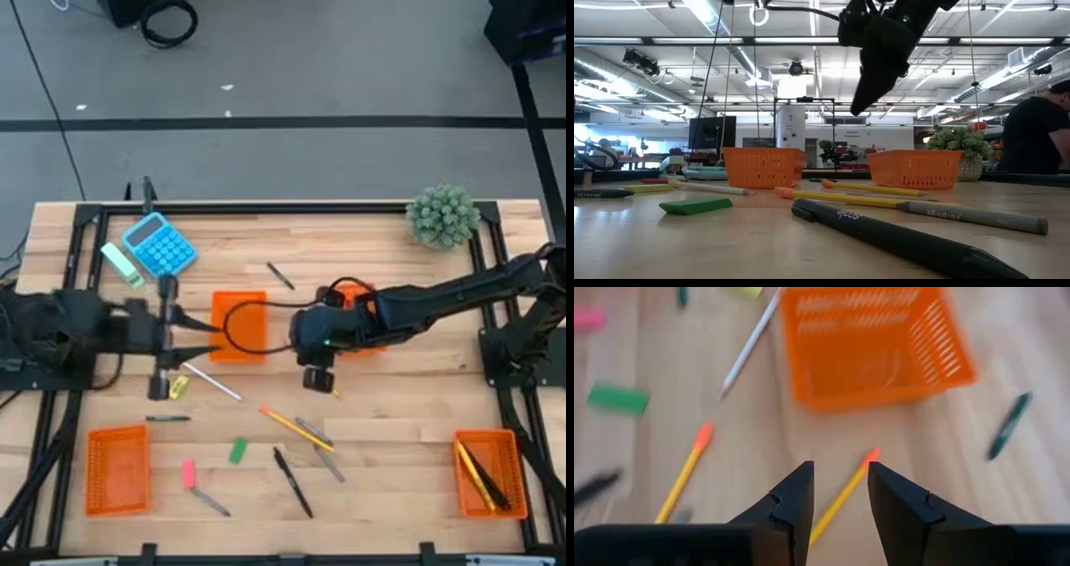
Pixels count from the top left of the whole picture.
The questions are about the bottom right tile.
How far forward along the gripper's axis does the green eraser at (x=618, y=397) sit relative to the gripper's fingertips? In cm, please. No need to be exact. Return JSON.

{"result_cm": 14}

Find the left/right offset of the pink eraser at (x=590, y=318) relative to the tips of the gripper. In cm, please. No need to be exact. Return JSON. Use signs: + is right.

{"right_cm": -25}

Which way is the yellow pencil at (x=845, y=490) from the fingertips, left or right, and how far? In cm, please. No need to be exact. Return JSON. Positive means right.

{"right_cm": 1}

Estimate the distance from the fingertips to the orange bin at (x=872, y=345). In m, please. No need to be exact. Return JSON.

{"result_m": 0.20}

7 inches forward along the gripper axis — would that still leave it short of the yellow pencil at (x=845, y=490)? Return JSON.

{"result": false}

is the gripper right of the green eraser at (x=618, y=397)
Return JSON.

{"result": true}

